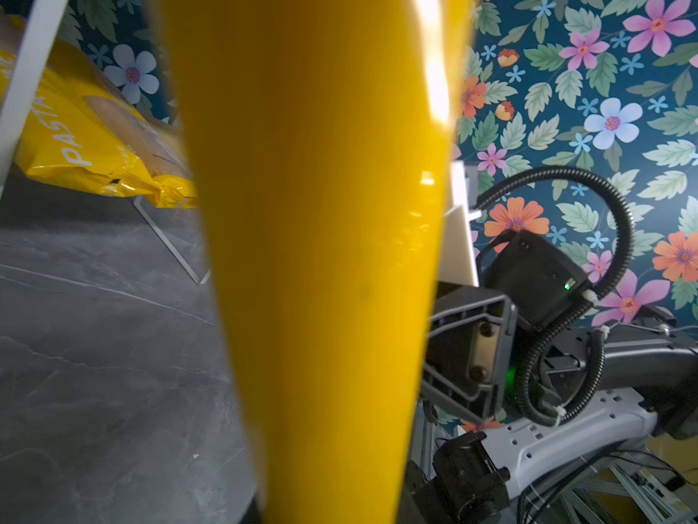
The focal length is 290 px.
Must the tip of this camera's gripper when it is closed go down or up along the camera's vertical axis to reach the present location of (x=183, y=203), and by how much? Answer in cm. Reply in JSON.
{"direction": "up", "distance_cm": 10.8}

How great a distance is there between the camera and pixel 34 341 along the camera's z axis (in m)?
0.262

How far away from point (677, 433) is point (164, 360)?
617mm

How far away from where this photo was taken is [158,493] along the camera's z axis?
246 mm

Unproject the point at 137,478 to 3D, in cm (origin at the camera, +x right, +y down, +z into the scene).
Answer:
(-18.5, 17.7, 24.3)

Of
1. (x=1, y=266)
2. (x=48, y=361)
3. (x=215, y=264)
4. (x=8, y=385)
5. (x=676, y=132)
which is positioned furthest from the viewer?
(x=676, y=132)

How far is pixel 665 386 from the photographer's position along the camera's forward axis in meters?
0.343

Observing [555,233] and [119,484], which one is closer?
[119,484]

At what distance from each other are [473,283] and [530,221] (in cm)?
54.8

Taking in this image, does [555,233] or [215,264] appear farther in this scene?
[555,233]

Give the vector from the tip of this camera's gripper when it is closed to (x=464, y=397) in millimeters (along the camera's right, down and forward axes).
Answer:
(66, 15, 62)

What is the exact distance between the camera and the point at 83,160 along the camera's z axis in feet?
0.658

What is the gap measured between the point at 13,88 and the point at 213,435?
323mm

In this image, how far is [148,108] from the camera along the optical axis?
0.539 meters

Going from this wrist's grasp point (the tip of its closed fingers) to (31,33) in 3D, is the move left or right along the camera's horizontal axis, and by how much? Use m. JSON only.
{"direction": "left", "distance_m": 0.174}

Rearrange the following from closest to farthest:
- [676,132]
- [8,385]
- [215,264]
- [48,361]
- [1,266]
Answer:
[215,264], [8,385], [48,361], [1,266], [676,132]

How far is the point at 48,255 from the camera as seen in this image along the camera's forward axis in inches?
13.20

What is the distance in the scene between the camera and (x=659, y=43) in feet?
1.860

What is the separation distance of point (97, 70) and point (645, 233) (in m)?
0.928

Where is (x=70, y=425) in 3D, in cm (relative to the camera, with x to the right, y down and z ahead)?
(-24.0, 13.1, 23.6)

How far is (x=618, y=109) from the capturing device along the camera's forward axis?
23.21 inches

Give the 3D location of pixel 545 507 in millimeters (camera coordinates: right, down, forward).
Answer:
(406, 476, 622)

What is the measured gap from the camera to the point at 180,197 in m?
0.277

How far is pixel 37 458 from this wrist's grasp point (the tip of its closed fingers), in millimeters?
275

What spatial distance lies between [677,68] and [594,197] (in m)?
0.232

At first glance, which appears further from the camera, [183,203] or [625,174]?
[625,174]

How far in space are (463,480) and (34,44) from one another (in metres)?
0.283
